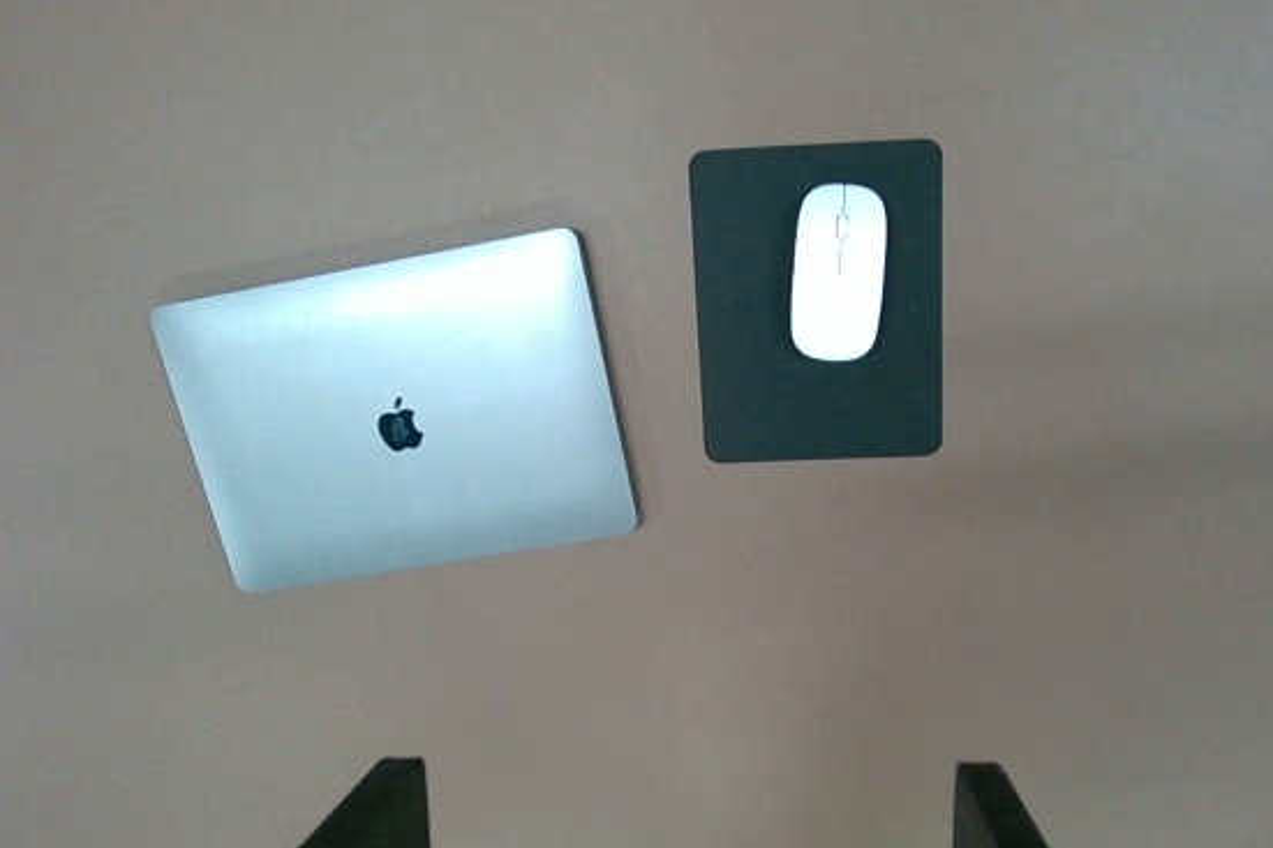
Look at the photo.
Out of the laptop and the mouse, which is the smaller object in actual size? the mouse
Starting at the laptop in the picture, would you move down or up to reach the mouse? up
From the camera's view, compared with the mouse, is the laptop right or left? left
